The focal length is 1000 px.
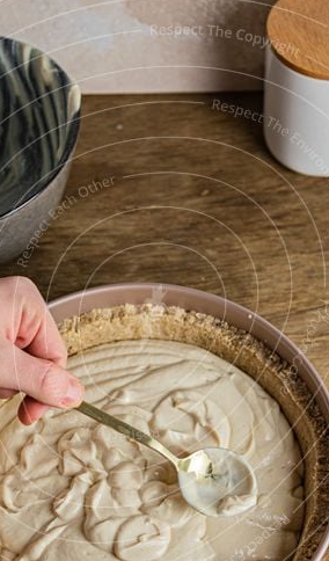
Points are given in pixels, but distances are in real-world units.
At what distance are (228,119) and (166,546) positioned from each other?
543 millimetres

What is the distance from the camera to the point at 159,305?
94 cm

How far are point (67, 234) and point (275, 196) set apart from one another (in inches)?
9.0

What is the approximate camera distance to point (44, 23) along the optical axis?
1144 millimetres

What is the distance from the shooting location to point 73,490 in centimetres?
84

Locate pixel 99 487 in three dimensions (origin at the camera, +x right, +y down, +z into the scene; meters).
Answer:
(-0.06, 0.18, 0.84)

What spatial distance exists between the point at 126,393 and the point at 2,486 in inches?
5.5

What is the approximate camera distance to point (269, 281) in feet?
3.37

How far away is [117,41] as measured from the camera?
115cm

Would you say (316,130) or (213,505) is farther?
(316,130)

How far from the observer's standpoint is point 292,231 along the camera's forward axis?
1064 mm

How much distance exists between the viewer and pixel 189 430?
0.88 metres

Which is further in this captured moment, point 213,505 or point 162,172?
point 162,172

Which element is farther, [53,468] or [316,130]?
[316,130]

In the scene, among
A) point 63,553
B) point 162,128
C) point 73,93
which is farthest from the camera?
point 162,128

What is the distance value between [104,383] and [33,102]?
0.32m

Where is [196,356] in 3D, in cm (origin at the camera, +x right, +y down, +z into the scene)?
(3, 7, 93)

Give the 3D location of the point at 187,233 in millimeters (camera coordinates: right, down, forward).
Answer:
(24, -49, 1065)

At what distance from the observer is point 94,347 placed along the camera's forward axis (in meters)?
0.95

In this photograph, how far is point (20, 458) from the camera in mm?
875

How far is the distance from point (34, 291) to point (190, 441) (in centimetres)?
19

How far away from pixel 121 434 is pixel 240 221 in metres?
0.31

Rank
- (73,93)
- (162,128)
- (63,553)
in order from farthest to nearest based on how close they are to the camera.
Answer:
(162,128) > (73,93) > (63,553)
